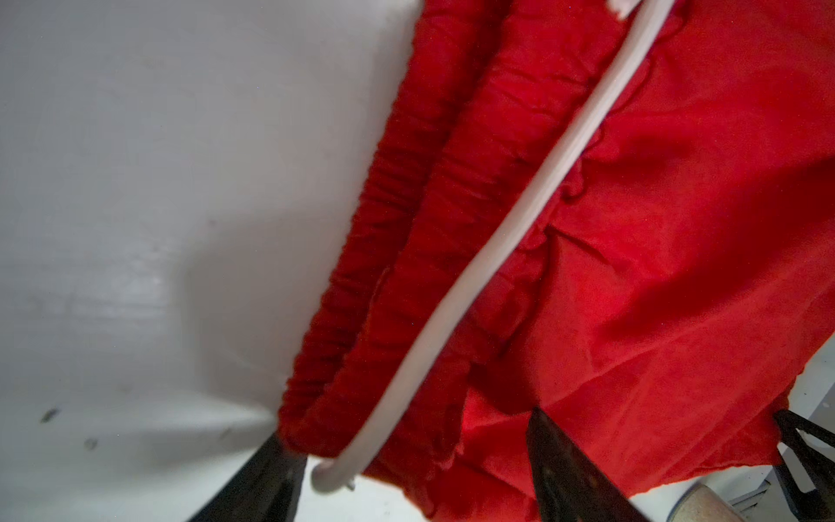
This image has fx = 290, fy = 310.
Q1. Report the distance the red cloth at (650, 319) lies ahead of the fingertips along the gripper's heading. Tell me briefly.
A1. 0.025 metres along the approach axis.

Q2. Please estimate how far the white drawstring at (619, 73) lies ahead of the gripper tips along its pointing axis. Tell me briefly.
A2. Looks like 0.016 metres.

Q3. Report the horizontal and vertical correction that brings the gripper in line with the white drawstring at (619, 73). Answer in a sentence.
A3. Shift it 0.048 metres to the right and 0.092 metres up.

Q4. what in-plane offset gets the end effector aligned with the red cloth at (650, 319) in the wrist cam view
Answer in a sentence.
A4. Move 0.089 metres to the right and 0.018 metres up to align with the red cloth at (650, 319).

